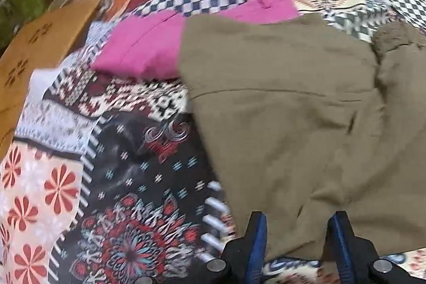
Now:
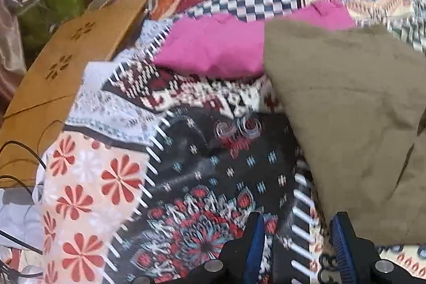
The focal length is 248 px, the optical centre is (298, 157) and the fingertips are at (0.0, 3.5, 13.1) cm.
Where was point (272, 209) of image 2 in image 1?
[192, 217]
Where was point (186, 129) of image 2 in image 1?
[116, 136]
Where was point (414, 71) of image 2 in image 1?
[347, 64]
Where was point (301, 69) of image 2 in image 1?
[215, 68]
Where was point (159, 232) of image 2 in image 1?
[91, 241]
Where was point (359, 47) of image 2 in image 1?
[286, 41]
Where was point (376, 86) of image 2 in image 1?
[297, 84]
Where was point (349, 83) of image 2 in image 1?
[268, 81]
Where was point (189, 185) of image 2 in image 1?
[121, 193]
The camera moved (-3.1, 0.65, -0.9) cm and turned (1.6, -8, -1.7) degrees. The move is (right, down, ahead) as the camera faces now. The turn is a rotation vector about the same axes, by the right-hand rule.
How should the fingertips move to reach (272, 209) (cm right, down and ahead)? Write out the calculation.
Match in image 1: (192, 217)
Lens distortion: too large to triangulate
Depth by eye ≈ 16.0 cm
Right of the camera = (x − centre x) × depth / focal length = (272 − 298) × 16.0 / 248 = -1.7 cm
Down from the camera = (y − centre y) × depth / focal length = (209 − 157) × 16.0 / 248 = 3.4 cm
From the fingertips = (right, down, depth) − fingertips = (-1.7, 3.4, 16.0) − (0.0, 3.5, 13.1) = (-1.7, -0.1, 2.9) cm
If I closed now, would that point be between the fingertips? no
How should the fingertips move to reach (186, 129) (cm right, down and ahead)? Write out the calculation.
Match in image 1: (116, 136)
Lens distortion: too large to triangulate
Depth by eye ≈ 19.1 cm
Right of the camera ≈ -9.4 cm
Down from the camera ≈ -2.3 cm
From the fingertips = (right, down, depth) − fingertips = (-9.4, -2.3, 19.1) − (0.0, 3.5, 13.1) = (-9.4, -5.8, 6.0) cm
If I closed now, would that point be between the fingertips? no
